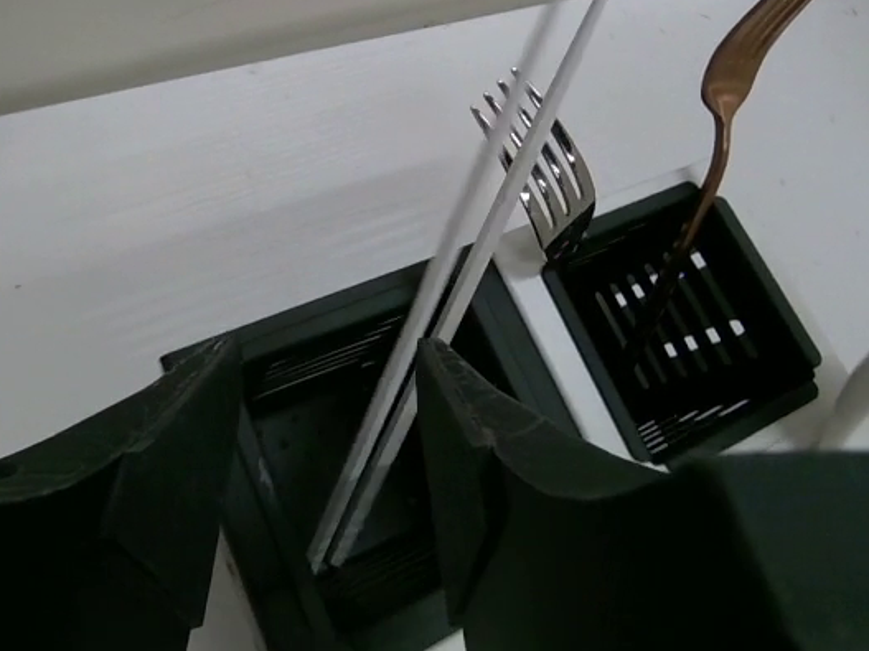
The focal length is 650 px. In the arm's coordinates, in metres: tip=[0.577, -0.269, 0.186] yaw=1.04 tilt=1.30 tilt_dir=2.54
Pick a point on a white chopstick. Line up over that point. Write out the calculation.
White chopstick: pixel (479, 259)
Spot straight below the gripper: (256, 453)
Gap right in the image ≈ 0.055 m
Gap up in the image ≈ 0.043 m
Image right, in the arm's axes = (cos(yaw), sin(yaw)) = (cos(1.04), sin(1.04)) = (0.506, 0.862)
Image up, in the arm's axes = (-sin(yaw), cos(yaw)) = (-0.862, 0.506)
Move = gap right × image right + gap up × image up = 0.055 × (0.506, 0.862) + 0.043 × (-0.862, 0.506) = (-0.009, 0.069) m
New position = tip + move = (0.577, -0.269) + (-0.009, 0.069) = (0.568, -0.200) m
Distance to move = √((-0.009)² + 0.069²) = 0.070 m
Lined up already (within 0.02 m)? 0.070 ≥ 0.02, so no
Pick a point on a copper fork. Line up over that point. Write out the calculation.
Copper fork: pixel (734, 65)
Spot straight below the gripper: (256, 453)
Gap right in the image ≈ 0.133 m
Gap up in the image ≈ 0.102 m
Image right, in the arm's axes = (cos(yaw), sin(yaw)) = (cos(1.04), sin(1.04)) = (0.506, 0.862)
Image up, in the arm's axes = (-sin(yaw), cos(yaw)) = (-0.862, 0.506)
Move = gap right × image right + gap up × image up = 0.133 × (0.506, 0.862) + 0.102 × (-0.862, 0.506) = (-0.021, 0.166) m
New position = tip + move = (0.577, -0.269) + (-0.021, 0.166) = (0.556, -0.103) m
Distance to move = √((-0.021)² + 0.166²) = 0.167 m
Lined up already (within 0.02 m)? 0.167 ≥ 0.02, so no
